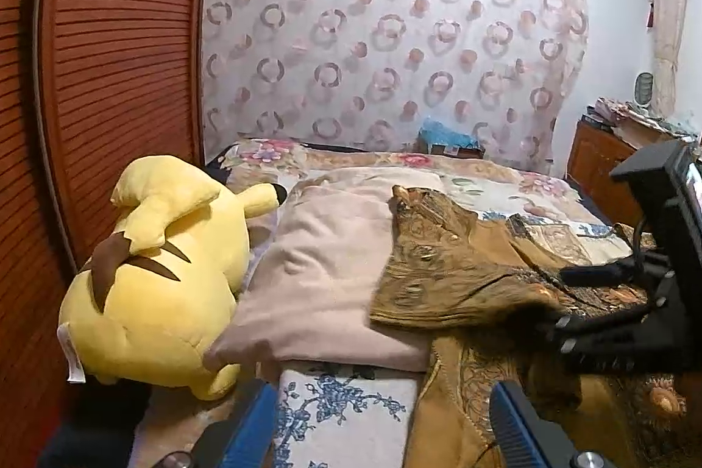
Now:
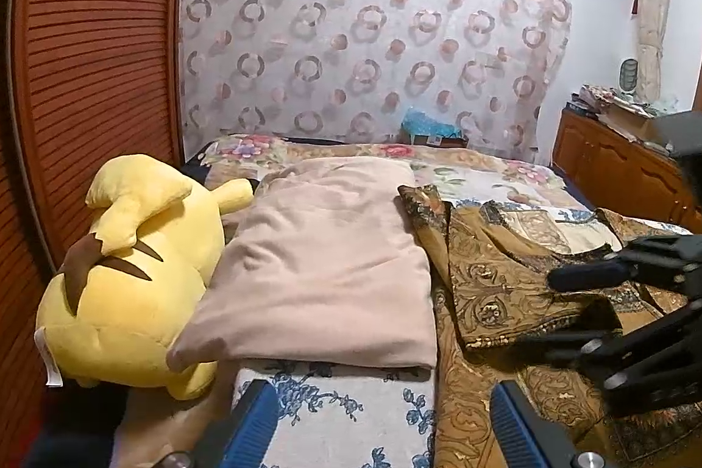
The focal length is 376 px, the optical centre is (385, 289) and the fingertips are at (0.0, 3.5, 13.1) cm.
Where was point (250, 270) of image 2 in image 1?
[292, 274]
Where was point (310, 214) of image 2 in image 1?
[349, 222]
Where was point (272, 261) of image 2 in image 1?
[314, 267]
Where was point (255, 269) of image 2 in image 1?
[297, 274]
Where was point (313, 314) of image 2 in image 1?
[357, 319]
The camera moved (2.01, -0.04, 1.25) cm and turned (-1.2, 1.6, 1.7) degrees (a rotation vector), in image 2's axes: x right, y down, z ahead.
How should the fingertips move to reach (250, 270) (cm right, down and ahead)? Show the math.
In image 1: (292, 274)
Lens distortion: too large to triangulate
Depth by eye: about 25.4 cm
Right of the camera: about -9.6 cm
Down from the camera: about -1.4 cm
From the fingertips = (right, down, depth) - fingertips = (-9.6, -1.4, 25.4) - (0.0, 3.5, 13.1) = (-9.6, -4.9, 12.3) cm
Between the fingers? no
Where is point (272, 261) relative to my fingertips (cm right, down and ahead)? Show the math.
In image 1: (314, 267)
Lens distortion: too large to triangulate
Depth by eye: about 26.0 cm
Right of the camera: about -8.1 cm
Down from the camera: about -2.0 cm
From the fingertips = (right, down, depth) - fingertips = (-8.1, -2.0, 26.0) - (0.0, 3.5, 13.1) = (-8.1, -5.5, 12.9) cm
Between the fingers? no
